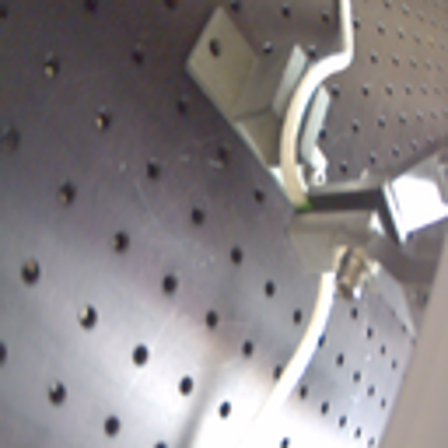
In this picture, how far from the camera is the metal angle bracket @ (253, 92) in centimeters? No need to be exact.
It's about 15 centimetres away.

